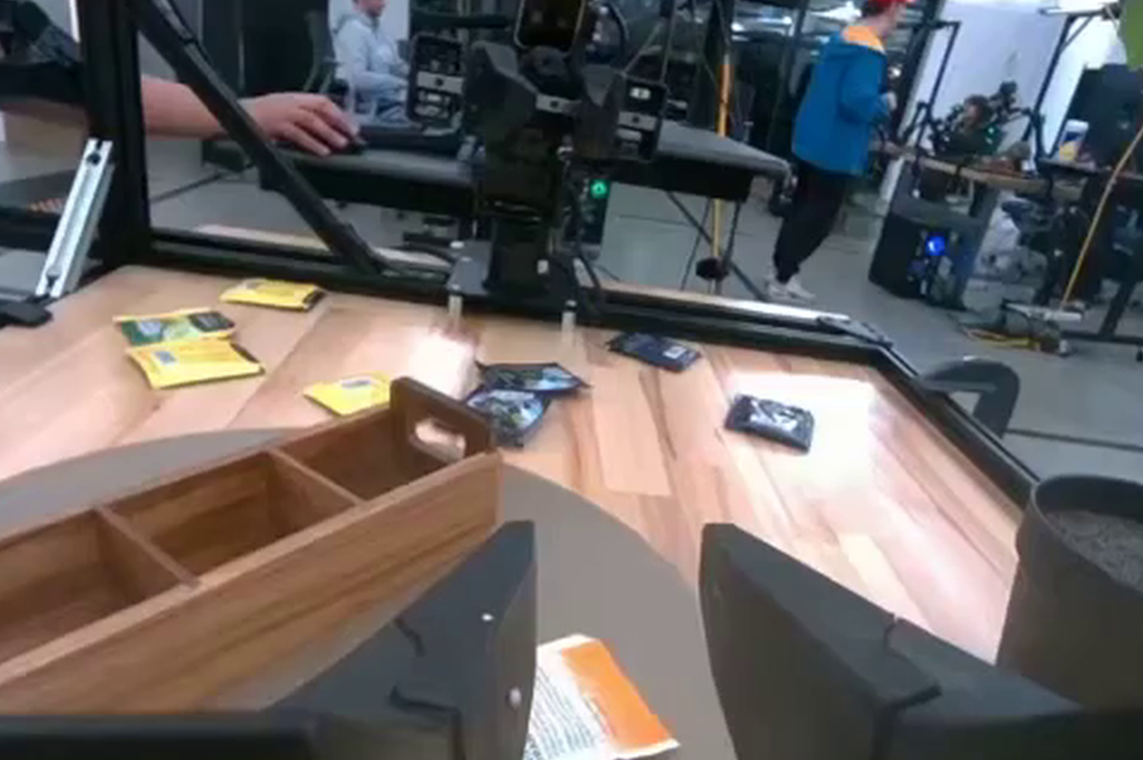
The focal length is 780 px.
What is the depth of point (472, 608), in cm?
7.6
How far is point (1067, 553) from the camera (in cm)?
28.4
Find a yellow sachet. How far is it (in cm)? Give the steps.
Location: (182, 362)
Endpoints: (142, 369), (246, 353)
Apparent size = √((246 − 142)² + (369 − 353)²) = 105 px
True size ≈ 6.9 cm
Depth = focal length × true size ÷ apparent size = 780 × 6.9 ÷ 105 = 51.3 cm
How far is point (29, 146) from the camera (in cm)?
465.1
